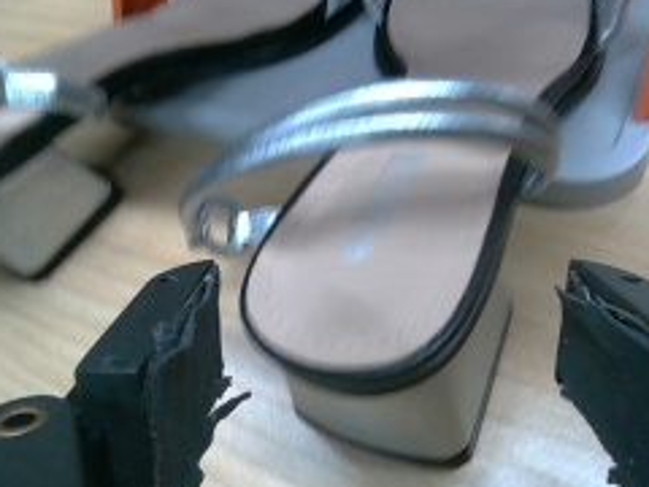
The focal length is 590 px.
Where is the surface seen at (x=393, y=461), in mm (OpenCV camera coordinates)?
(18, 56, 148)

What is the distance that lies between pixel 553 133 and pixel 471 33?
3.98 inches

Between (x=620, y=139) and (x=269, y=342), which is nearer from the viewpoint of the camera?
(x=269, y=342)

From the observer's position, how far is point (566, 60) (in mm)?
190

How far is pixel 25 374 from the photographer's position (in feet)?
0.649

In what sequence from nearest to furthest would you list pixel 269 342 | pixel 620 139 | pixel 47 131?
1. pixel 269 342
2. pixel 620 139
3. pixel 47 131

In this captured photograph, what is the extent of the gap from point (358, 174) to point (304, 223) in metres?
0.019

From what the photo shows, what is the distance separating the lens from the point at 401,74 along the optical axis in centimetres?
21.0

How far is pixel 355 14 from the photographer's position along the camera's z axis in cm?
26.8

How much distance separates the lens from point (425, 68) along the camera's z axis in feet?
0.666

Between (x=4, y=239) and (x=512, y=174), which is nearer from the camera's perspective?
(x=512, y=174)

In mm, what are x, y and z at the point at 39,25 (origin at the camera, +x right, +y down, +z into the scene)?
(-174, -133, 368)

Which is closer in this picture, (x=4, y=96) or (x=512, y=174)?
(x=512, y=174)

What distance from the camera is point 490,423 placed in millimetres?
148

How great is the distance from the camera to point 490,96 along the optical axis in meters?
0.119

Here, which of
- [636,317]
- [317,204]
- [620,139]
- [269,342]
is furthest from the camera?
[620,139]

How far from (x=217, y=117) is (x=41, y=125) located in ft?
0.225

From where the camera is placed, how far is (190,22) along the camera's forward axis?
25.4cm

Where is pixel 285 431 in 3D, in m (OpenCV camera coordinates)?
(-0.011, 0.052, 0.161)

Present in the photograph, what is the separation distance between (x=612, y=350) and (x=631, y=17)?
18.2 centimetres

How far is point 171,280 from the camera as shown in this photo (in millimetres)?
93

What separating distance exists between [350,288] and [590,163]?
0.100 m

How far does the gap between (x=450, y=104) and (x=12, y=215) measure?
0.563 feet
